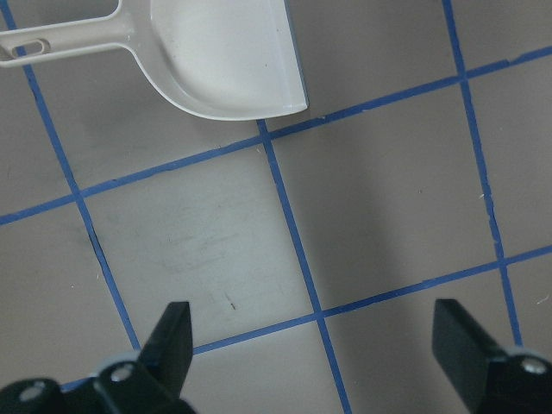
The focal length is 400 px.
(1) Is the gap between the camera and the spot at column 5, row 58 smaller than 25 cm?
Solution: no
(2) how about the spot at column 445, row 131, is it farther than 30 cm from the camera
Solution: yes
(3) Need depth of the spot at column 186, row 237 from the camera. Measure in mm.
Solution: Along the camera's viewing axis, the spot at column 186, row 237 is 498 mm out.
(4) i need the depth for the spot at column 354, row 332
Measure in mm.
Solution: From the lens, the spot at column 354, row 332 is about 522 mm away.
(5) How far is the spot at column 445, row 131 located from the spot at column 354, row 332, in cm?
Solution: Going straight from the spot at column 445, row 131 to the spot at column 354, row 332 covers 27.5 cm.
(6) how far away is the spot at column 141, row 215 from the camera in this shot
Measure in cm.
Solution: The z-distance from the camera to the spot at column 141, row 215 is 49.3 cm.
